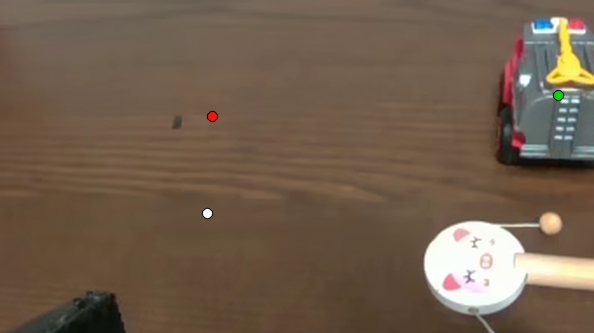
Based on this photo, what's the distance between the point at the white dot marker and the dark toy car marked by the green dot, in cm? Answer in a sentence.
The actual distance between the point at the white dot marker and the dark toy car marked by the green dot is close to 21.1 centimeters.
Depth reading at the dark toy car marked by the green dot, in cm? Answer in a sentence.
The scene depth at the dark toy car marked by the green dot is 28.2 centimeters.
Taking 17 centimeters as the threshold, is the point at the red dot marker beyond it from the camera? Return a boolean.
true
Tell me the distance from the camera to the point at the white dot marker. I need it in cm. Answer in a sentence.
The scene depth at the point at the white dot marker is 35.0 centimeters.
